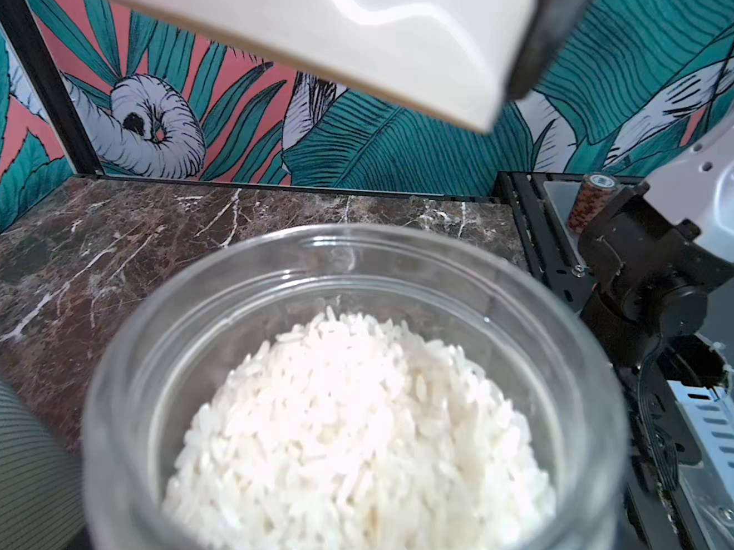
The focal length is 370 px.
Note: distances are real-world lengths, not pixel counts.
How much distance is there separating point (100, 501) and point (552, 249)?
50.3 centimetres

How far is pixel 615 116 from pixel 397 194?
325mm

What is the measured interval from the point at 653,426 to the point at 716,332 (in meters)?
0.157

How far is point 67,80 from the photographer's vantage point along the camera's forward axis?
57.3 centimetres

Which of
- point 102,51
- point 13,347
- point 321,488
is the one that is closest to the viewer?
point 321,488

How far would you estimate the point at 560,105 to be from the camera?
0.529 metres

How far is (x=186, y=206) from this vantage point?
0.541 metres

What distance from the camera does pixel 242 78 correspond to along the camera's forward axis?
545mm

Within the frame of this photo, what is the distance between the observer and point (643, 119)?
1.760 ft

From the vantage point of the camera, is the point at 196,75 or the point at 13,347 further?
the point at 196,75

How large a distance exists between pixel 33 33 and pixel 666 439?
0.898 m

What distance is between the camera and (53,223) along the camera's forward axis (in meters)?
0.509

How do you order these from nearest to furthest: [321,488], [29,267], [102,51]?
[321,488]
[29,267]
[102,51]

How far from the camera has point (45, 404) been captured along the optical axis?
33.5 centimetres

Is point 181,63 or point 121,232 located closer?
point 121,232

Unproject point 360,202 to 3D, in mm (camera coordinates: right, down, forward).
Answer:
(-10, -104, 555)

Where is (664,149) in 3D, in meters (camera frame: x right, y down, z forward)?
(0.440, -0.176, 0.563)

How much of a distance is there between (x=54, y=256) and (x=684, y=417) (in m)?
0.699

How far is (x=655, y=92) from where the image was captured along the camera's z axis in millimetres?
512

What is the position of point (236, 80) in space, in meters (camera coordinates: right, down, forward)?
(-0.202, -0.281, 0.548)

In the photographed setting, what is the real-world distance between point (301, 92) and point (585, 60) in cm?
39.3

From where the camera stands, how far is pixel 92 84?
573mm

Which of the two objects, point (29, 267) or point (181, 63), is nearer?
point (29, 267)
